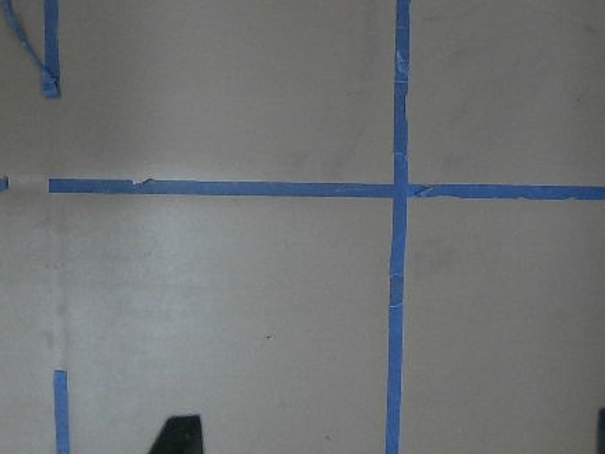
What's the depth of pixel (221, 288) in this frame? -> 0.481 meters
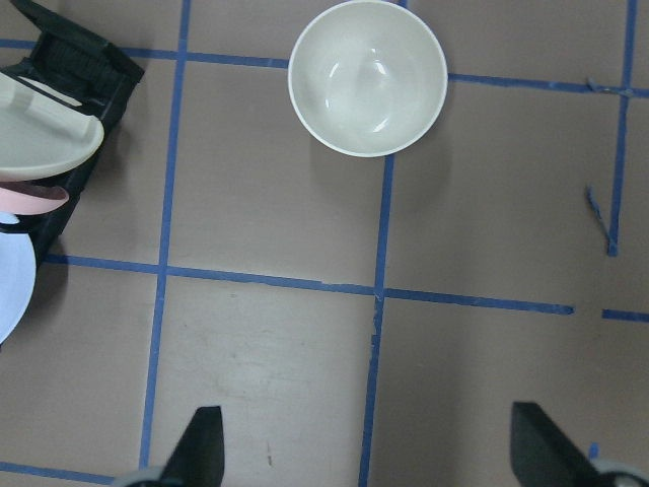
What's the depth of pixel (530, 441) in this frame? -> 0.131 meters
